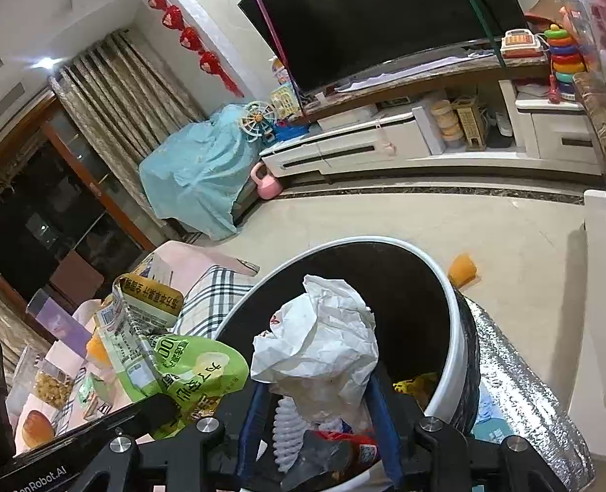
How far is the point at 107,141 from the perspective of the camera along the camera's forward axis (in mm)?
2075

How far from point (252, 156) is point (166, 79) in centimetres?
145.7

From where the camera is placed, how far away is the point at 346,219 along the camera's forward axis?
4.288ft

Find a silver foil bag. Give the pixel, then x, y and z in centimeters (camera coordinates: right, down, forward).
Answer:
(528,394), at (30.7, 18.9, 28.5)

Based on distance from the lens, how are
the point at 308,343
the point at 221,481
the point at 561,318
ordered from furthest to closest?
1. the point at 561,318
2. the point at 308,343
3. the point at 221,481

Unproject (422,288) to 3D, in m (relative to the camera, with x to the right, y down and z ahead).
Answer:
(0.082, 0.028, 0.194)

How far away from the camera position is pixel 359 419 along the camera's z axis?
4.01 inches

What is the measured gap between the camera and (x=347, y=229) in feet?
4.063

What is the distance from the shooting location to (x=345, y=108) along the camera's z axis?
1243 mm

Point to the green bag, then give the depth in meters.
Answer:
(192, 370), 0.148 meters

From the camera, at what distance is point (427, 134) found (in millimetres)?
1035

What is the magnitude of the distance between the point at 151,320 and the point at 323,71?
4.781ft

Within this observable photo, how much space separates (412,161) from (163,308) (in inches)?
46.90

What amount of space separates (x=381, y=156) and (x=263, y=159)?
2.914 ft

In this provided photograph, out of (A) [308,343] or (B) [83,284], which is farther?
(B) [83,284]

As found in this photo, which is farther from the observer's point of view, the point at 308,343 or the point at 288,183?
the point at 288,183

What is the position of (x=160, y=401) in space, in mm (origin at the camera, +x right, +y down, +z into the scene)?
(-80, 82, 136)

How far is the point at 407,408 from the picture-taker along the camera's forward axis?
2.94 inches

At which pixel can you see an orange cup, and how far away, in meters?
[463,270], 0.698 meters

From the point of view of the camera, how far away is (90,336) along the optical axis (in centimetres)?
52.2
